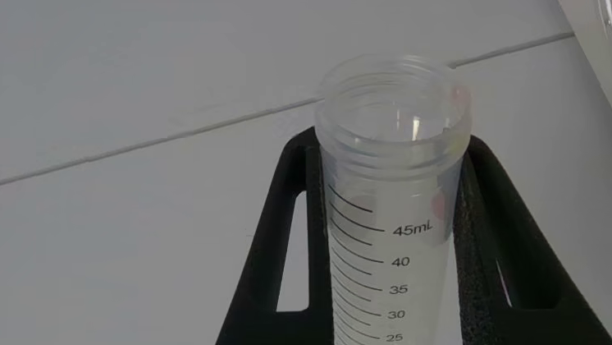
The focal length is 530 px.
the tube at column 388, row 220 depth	4in
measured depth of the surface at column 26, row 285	18in
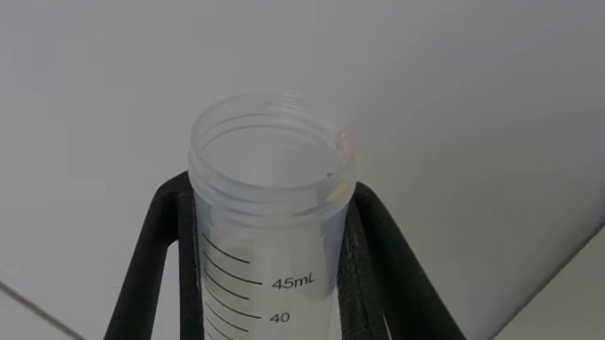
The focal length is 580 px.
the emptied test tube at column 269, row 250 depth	4in
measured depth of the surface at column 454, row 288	16in
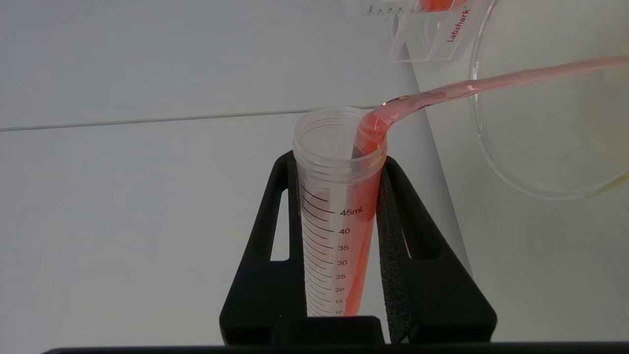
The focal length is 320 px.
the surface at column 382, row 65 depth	18in
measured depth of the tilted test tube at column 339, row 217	5in
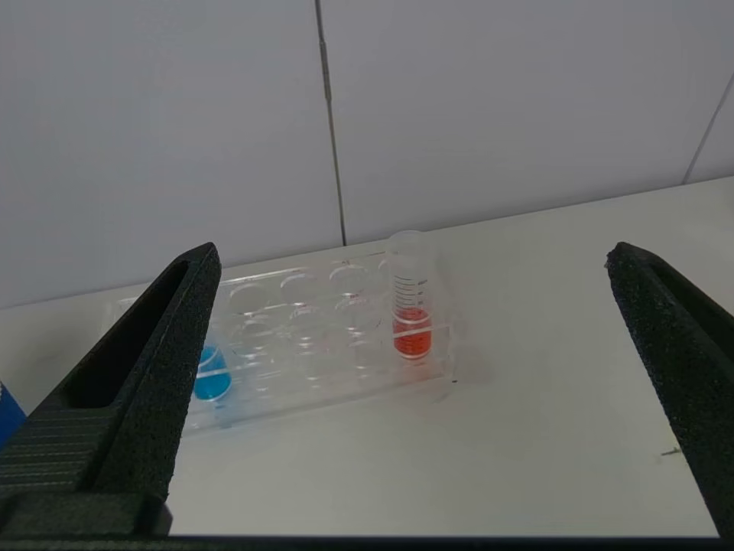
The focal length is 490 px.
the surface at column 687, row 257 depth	18in
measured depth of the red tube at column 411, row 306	13in
